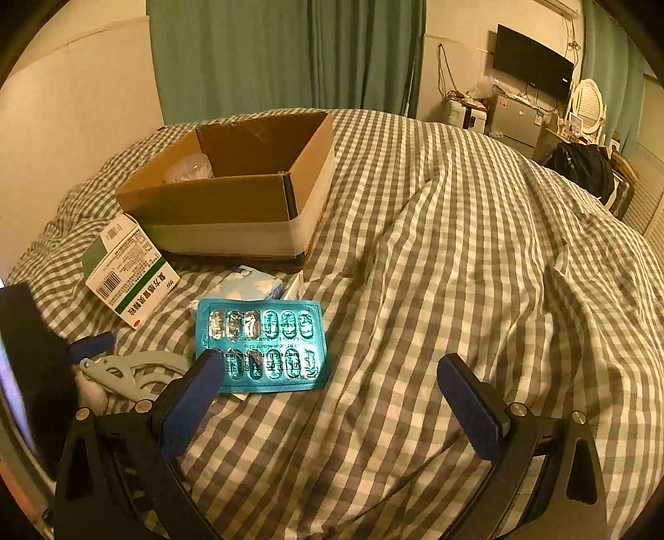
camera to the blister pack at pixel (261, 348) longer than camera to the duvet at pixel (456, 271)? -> No.
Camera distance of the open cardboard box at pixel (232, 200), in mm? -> 191 mm.
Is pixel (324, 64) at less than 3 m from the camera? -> Yes.
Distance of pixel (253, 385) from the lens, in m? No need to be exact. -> 0.16 m.
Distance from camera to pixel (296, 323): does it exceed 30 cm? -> No.
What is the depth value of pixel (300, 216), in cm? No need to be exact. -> 21 cm.
